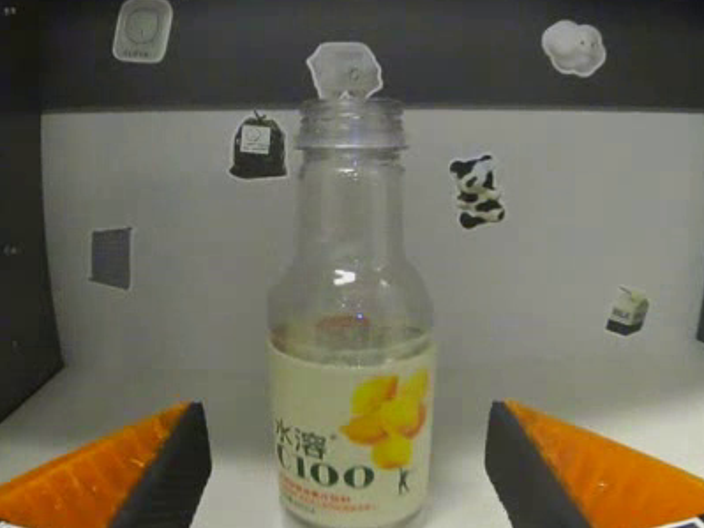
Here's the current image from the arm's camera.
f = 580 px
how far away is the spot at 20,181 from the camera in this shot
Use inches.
11.6

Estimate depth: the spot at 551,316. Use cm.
36.5

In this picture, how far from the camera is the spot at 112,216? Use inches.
12.8

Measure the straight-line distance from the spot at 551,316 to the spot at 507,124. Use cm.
14.9

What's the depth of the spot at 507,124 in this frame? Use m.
0.325

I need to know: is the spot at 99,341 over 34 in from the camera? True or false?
False

